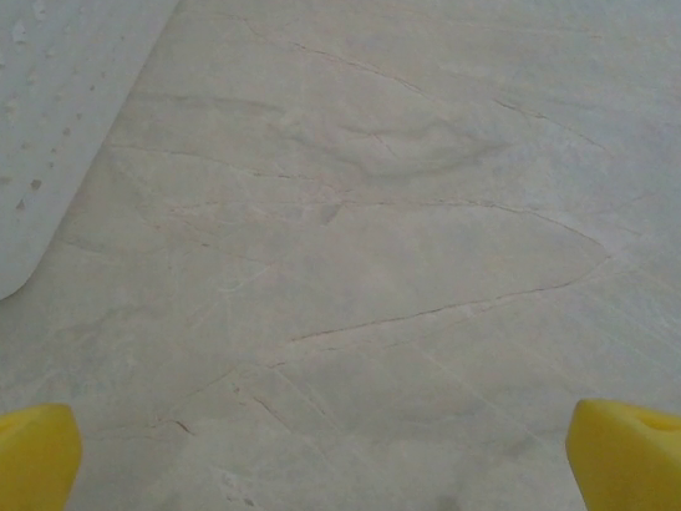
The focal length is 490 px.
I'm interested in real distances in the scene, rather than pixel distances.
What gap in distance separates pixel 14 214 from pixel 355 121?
0.445 feet

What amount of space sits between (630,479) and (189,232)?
0.472ft

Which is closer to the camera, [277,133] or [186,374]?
[186,374]

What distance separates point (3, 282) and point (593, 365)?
18.2cm

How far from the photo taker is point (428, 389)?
0.480ft

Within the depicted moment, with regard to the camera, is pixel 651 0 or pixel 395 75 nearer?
pixel 395 75

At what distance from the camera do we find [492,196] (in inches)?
7.58

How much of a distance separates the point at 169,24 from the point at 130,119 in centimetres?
7.5

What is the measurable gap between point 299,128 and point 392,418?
12.5 cm

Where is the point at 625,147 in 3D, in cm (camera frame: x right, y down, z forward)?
(12.2, -4.6, 21.3)

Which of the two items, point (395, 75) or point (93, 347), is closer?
point (93, 347)

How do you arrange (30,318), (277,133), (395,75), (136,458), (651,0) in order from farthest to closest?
(651,0) > (395,75) > (277,133) > (30,318) > (136,458)

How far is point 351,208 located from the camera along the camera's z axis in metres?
0.18

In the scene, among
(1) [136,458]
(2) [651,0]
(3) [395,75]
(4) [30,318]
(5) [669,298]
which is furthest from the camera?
(2) [651,0]

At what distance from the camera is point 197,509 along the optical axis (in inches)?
4.88

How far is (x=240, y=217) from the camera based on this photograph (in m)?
0.18

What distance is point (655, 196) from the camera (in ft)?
0.65

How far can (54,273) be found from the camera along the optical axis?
160mm

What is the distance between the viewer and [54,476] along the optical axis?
8.5 centimetres

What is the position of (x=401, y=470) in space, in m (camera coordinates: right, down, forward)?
(0.016, 0.058, 0.133)

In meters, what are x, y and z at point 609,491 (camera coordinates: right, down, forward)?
(0.046, 0.040, 0.085)

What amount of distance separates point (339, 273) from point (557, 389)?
7.6 cm

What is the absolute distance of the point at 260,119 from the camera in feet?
0.69
